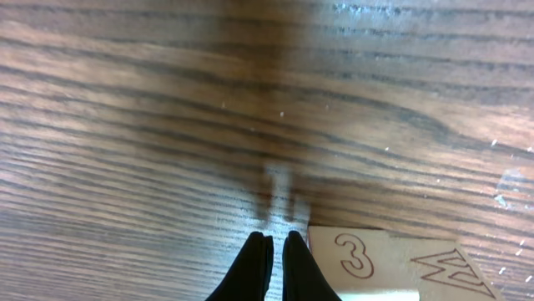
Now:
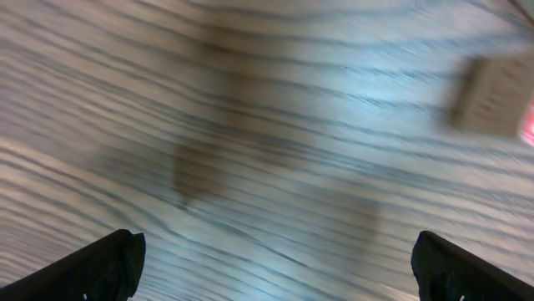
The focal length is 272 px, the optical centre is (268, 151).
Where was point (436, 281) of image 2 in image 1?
on the gripper
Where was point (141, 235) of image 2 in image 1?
on the gripper
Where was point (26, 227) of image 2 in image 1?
out of view
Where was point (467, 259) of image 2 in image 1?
on the gripper
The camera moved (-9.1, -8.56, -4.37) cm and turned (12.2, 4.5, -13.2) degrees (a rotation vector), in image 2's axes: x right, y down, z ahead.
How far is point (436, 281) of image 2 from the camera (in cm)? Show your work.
Match in image 1: it moves with the camera, so can't triangulate
Depth by eye ≈ 8.1 cm
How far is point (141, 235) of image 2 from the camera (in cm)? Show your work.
Match in image 1: it moves with the camera, so can't triangulate
Depth by eye ≈ 9.8 cm
